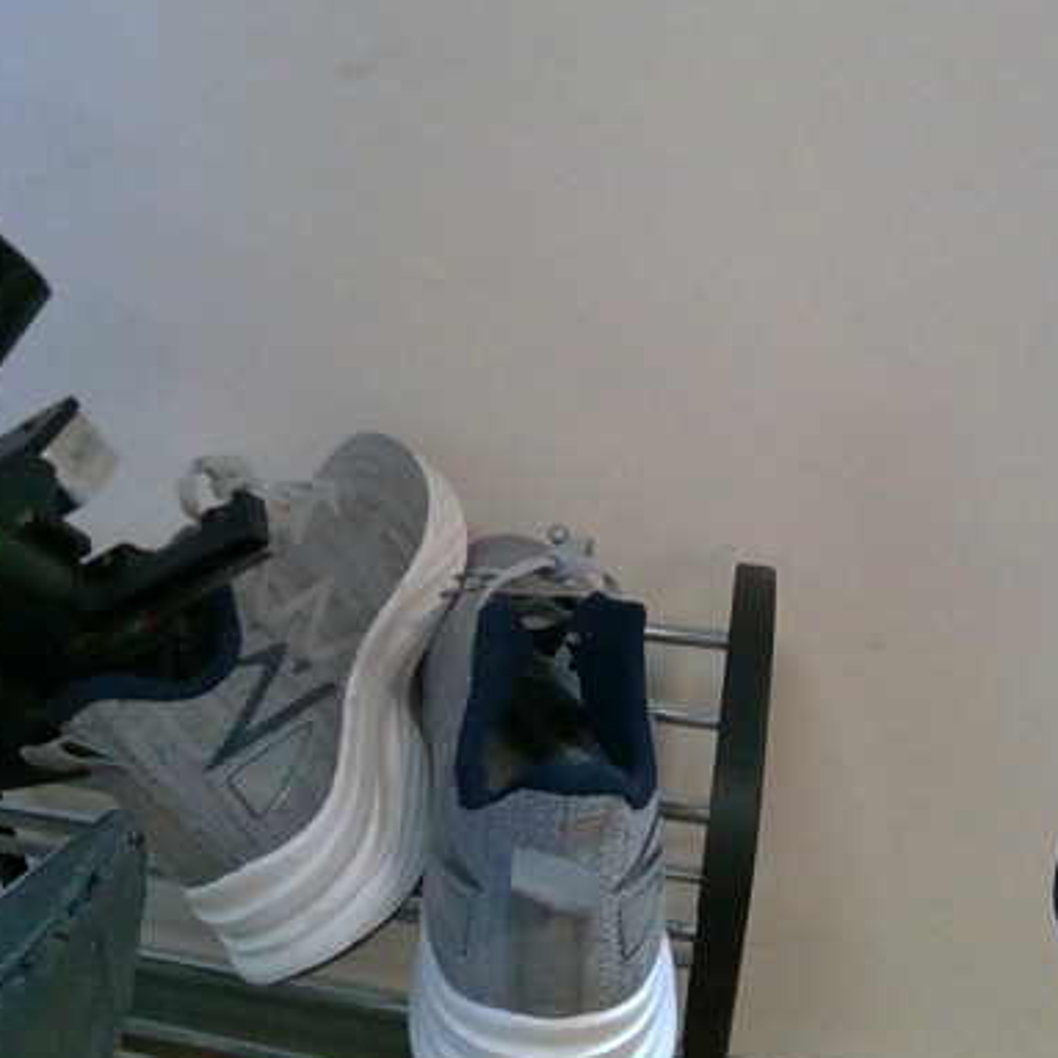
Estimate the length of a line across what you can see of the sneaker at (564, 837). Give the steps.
True size ≈ 6.9 cm
Edge pixels: (435, 837), (661, 837)
Size in the image = 661 − 435 = 226 px
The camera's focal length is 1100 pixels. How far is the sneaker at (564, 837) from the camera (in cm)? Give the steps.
Distance from the camera = focal length × true size / size in the image = 1100 × 6.9 / 226 = 33.6 cm
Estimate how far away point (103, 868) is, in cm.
8.9
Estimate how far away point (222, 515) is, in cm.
33.0
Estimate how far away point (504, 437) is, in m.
0.545
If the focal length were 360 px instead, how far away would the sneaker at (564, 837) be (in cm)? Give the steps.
Distance from the camera = focal length × true size / size in the image = 360 × 6.9 / 226 = 11.0 cm
